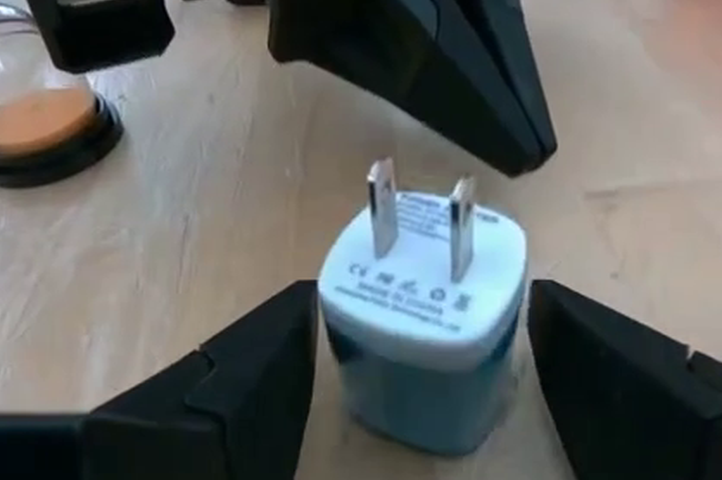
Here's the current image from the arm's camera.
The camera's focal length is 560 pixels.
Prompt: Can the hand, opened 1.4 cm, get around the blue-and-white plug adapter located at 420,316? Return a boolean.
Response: False

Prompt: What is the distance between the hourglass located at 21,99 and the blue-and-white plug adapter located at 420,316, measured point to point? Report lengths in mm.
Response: About 156 mm.

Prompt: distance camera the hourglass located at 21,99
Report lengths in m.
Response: About 0.172 m.

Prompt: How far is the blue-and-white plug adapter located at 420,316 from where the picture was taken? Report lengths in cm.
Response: About 7.9 cm.

